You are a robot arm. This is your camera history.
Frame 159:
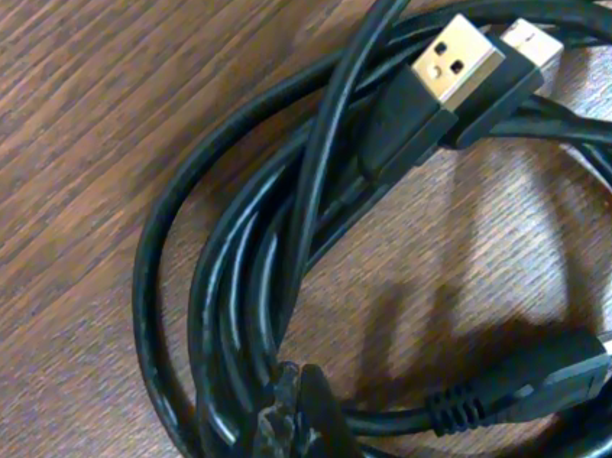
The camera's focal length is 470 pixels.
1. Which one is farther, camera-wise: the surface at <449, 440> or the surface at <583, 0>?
surface at <449, 440>
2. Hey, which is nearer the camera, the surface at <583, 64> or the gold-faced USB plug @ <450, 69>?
gold-faced USB plug @ <450, 69>
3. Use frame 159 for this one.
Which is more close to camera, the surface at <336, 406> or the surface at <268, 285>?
surface at <336, 406>
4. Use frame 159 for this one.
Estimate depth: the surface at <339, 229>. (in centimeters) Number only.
10.0
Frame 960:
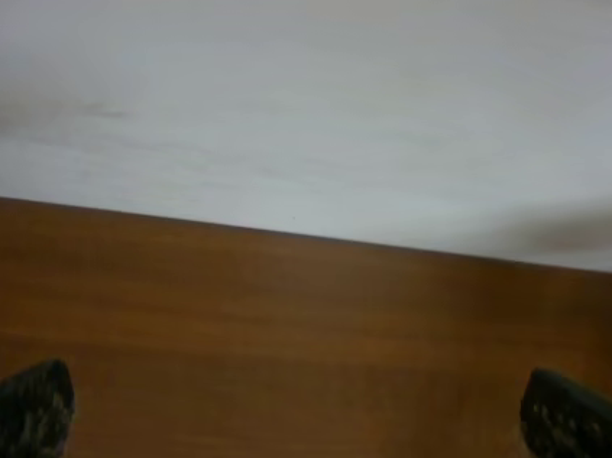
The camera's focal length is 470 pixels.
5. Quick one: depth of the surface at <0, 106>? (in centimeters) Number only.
39.2
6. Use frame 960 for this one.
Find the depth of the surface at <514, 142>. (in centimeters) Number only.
41.0
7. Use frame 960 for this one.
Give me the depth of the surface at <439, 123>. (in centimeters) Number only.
39.3
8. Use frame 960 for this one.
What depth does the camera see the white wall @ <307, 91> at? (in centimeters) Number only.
36.6
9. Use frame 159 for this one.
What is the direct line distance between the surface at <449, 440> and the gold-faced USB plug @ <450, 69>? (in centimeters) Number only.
9.8
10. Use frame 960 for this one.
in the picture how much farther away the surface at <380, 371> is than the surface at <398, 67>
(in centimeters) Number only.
17.5
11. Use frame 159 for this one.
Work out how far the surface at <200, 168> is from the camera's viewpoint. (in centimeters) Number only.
10.9
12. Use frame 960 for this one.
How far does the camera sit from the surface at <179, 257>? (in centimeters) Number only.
53.2
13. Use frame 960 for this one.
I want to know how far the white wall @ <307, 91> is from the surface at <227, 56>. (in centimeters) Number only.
6.6
